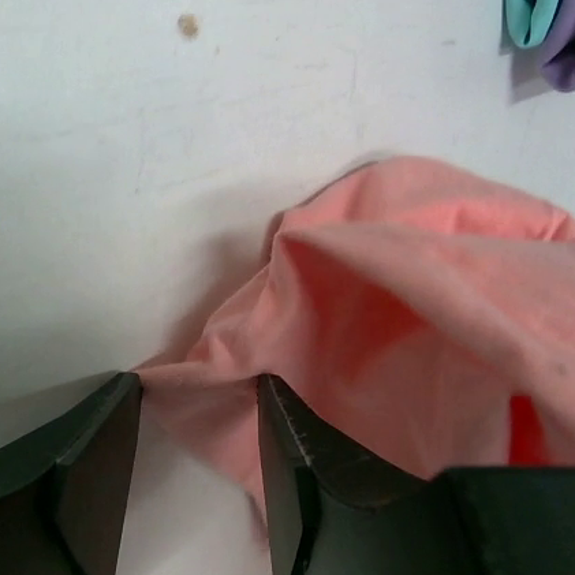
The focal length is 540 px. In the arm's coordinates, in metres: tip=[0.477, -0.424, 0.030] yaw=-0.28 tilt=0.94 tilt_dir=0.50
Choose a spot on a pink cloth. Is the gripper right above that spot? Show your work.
Pink cloth: pixel (426, 299)
Spot straight below the gripper: (188, 382)
Error right in the picture ≈ 0.040 m
Error up in the picture ≈ 0.026 m
Picture right, in the arm's axes = (cos(yaw), sin(yaw)) = (cos(-0.28), sin(-0.28)) = (0.961, -0.276)
Picture up, in the arm's axes = (-sin(yaw), cos(yaw)) = (0.276, 0.961)
Move = error right · picture right + error up · picture up = 0.040 · (0.961, -0.276) + 0.026 · (0.276, 0.961) = (0.046, 0.014) m
New position = tip + move = (0.477, -0.424) + (0.046, 0.014) = (0.523, -0.410) m
Length of the move = √(0.046² + 0.014²) = 0.048 m
Lined up (within 0.02 m)? 0.048 ≥ 0.02, so no
